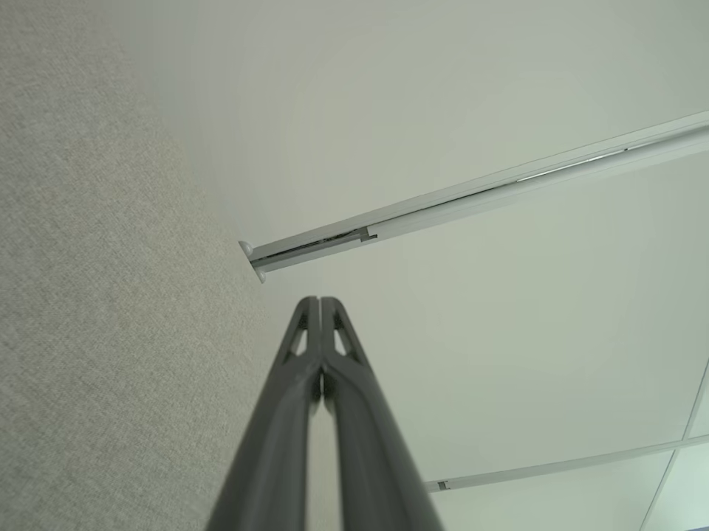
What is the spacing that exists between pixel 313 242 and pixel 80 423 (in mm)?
663

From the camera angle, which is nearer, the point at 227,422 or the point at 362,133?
the point at 227,422

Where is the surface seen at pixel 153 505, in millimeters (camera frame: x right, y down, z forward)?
(-109, 132, 181)

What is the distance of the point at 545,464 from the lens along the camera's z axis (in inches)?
49.44

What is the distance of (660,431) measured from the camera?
1.179 metres

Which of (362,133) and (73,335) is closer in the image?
(73,335)

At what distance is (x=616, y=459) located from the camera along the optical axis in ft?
4.030

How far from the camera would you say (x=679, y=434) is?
1194mm

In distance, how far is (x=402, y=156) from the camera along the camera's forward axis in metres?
0.707

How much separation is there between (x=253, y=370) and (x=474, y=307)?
67.4 cm

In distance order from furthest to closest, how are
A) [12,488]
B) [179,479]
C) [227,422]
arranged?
[227,422] > [179,479] > [12,488]

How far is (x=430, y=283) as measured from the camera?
2.801ft

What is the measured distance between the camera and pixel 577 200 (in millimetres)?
753

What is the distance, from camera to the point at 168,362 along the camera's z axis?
225 mm

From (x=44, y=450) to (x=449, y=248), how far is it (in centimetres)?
76.2

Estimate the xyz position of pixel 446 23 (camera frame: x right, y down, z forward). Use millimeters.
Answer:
(149, -391, 597)

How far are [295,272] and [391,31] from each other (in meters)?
0.499
